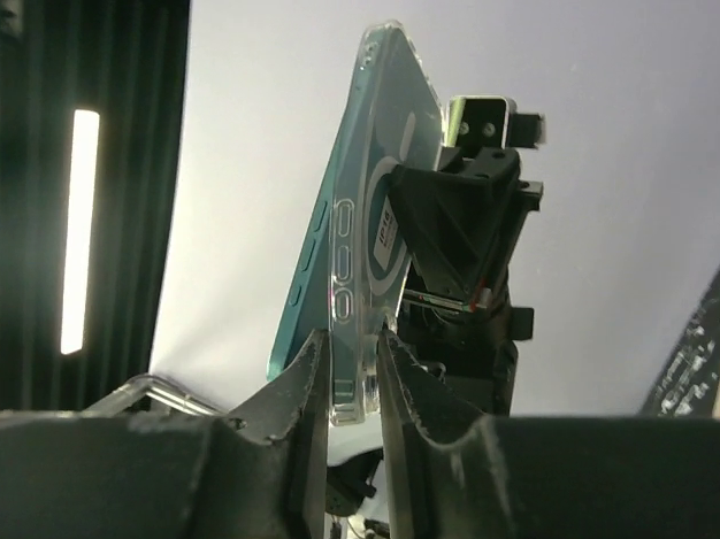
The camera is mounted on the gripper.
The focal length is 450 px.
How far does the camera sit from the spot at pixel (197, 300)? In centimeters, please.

Around 96.3 cm.

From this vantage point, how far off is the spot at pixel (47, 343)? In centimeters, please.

269.5 cm from the camera.

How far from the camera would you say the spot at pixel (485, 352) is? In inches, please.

That's 13.0 in.

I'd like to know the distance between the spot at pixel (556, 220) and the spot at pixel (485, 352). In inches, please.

My estimate is 17.6 in.

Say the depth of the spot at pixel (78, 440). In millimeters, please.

It's about 33 mm away.

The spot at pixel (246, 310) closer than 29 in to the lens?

No

